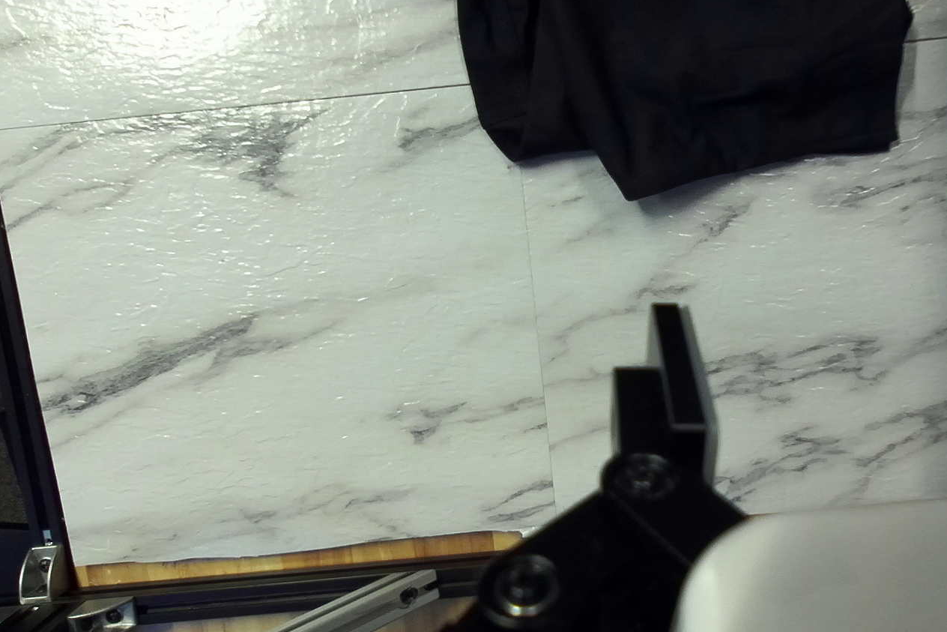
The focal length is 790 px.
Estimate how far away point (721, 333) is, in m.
0.478
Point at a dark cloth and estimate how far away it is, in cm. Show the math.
Pixel: (685, 34)
Edge pixels: (464, 55), (900, 55)
Size in pixels = 900 - 464 = 436 px
Real size: about 24.7 cm
Depth = focal length * real size / size in pixels = 790 * 24.7 / 436 = 44.8 cm
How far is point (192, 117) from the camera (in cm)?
45.6
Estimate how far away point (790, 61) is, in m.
0.451
